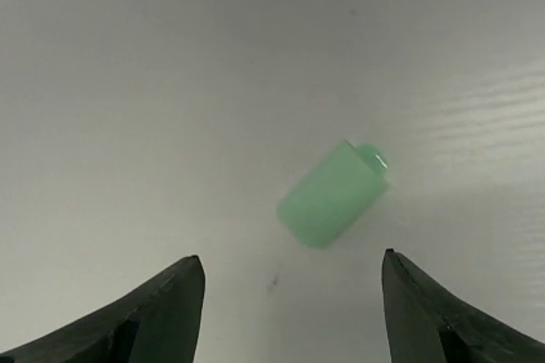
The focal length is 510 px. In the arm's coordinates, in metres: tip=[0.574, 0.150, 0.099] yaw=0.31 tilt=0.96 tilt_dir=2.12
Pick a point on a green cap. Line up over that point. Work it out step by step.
Green cap: pixel (346, 182)
Spot straight below the gripper: (344, 252)
Offset right in the picture: about 0.003 m
Offset up in the picture: about 0.028 m
Picture right, in the arm's axes = (cos(yaw), sin(yaw)) = (cos(0.31), sin(0.31)) = (0.952, 0.305)
Picture up, in the arm's axes = (-sin(yaw), cos(yaw)) = (-0.305, 0.952)
Move = offset right * picture right + offset up * picture up = 0.003 * (0.952, 0.305) + 0.028 * (-0.305, 0.952) = (-0.006, 0.028) m
Goal = tip + move = (0.574, 0.150) + (-0.006, 0.028) = (0.568, 0.178) m
Length of the move = sqrt((-0.006)^2 + 0.028^2) = 0.029 m
Lined up already (within 0.02 m)? 0.029 >= 0.02, so no
